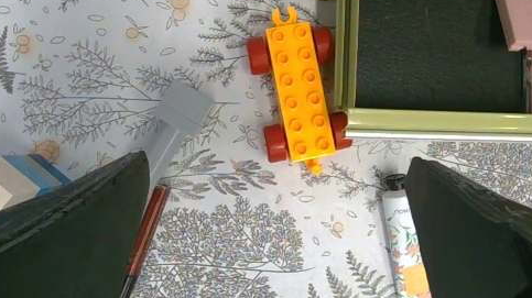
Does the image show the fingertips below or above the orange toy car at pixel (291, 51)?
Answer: In the image, the fingertips are below the orange toy car at pixel (291, 51).
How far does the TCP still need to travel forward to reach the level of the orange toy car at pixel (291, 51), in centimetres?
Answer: Roughly 16.4 centimetres ahead of the tips.
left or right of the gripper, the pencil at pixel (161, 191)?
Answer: Looks like left.
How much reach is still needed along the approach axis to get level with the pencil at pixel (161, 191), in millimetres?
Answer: Approximately 90 millimetres.
